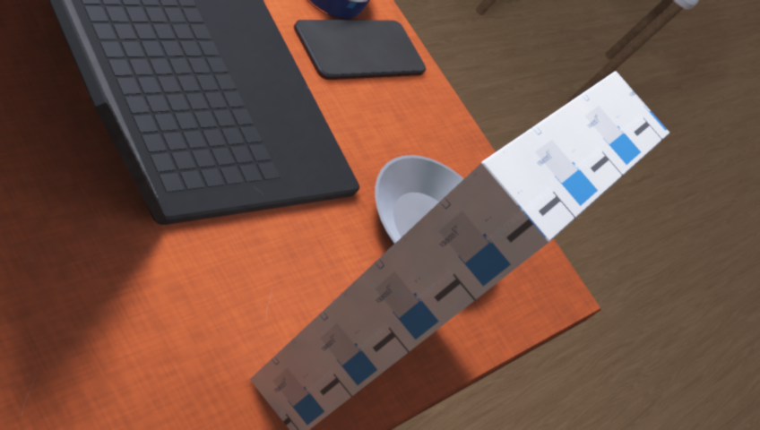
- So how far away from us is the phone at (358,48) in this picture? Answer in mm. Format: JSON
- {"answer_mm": 995}
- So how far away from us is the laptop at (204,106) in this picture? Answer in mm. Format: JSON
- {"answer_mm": 825}
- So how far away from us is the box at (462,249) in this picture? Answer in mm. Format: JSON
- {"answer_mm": 555}
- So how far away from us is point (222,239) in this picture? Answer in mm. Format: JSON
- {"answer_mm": 774}
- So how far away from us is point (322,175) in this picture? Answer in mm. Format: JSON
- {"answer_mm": 859}
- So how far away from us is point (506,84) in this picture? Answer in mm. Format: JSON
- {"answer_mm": 2690}
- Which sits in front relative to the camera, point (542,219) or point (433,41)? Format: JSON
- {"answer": "point (542,219)"}
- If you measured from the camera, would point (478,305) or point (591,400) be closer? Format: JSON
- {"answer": "point (478,305)"}
